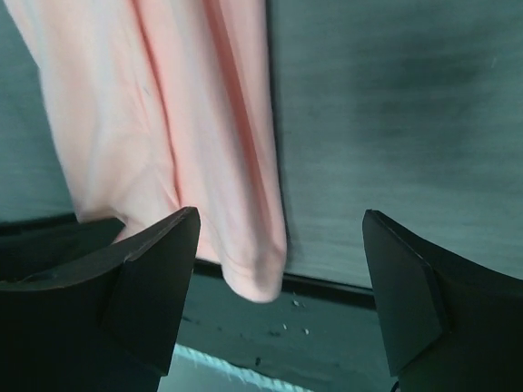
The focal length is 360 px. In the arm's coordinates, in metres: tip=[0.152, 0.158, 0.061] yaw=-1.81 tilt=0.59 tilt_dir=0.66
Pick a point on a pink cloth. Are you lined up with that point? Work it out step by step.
Pink cloth: at (148, 44)
Spot straight below the gripper: (324, 166)
Error right in the image ≈ -0.111 m
Error up in the image ≈ 0.052 m
Image right, in the arm's axes = (cos(yaw), sin(yaw)) = (cos(-1.81), sin(-1.81)) = (-0.237, -0.972)
Image up, in the arm's axes = (-sin(yaw), cos(yaw)) = (0.972, -0.237)
Move = error right × image right + error up × image up = -0.111 × (-0.237, -0.972) + 0.052 × (0.972, -0.237) = (0.077, 0.096) m
Goal = tip + move = (0.152, 0.158) + (0.077, 0.096) = (0.229, 0.254) m
Length of the move = √(0.077² + 0.096²) = 0.123 m
Lined up (within 0.02 m)? 0.123 ≥ 0.02, so no
